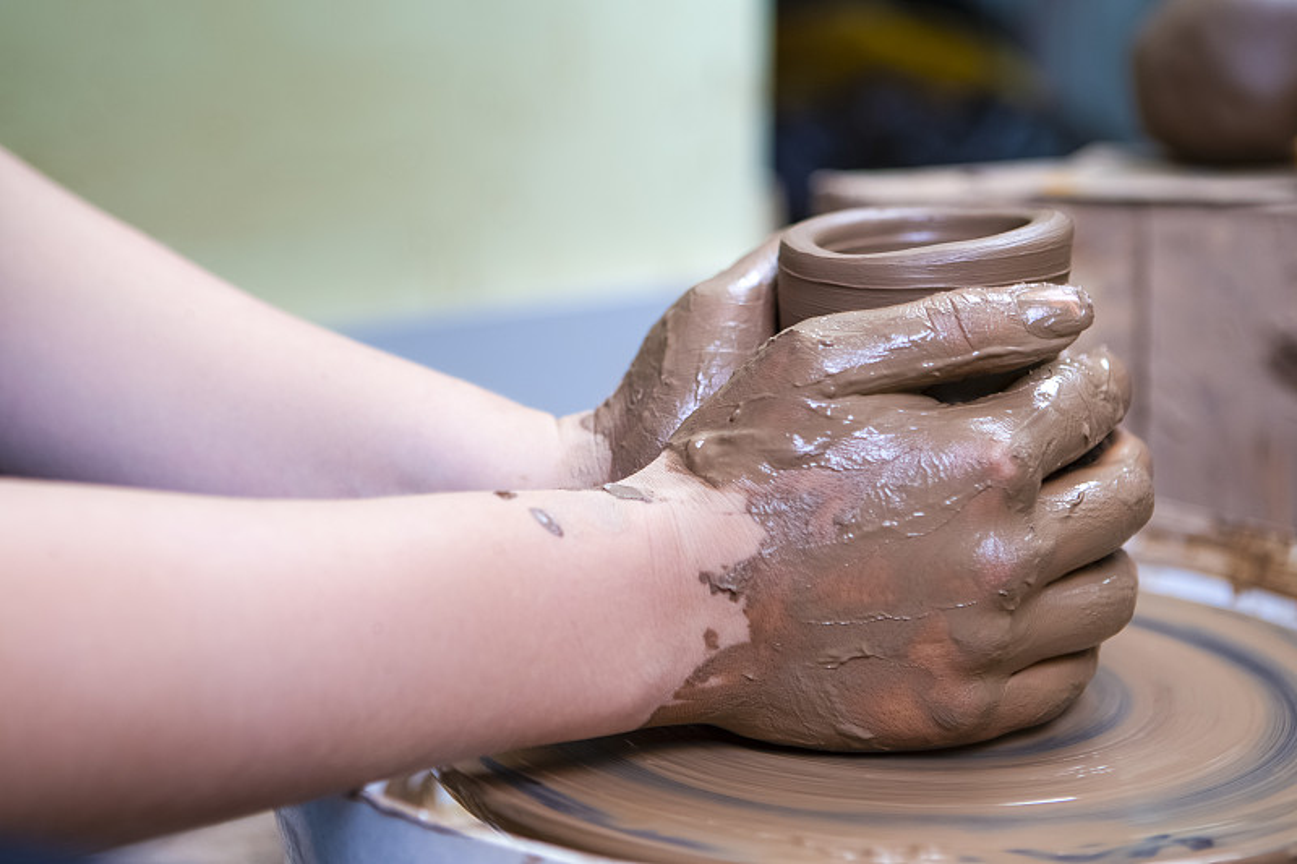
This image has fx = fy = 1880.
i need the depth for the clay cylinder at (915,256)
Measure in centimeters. Approx. 45.6cm.
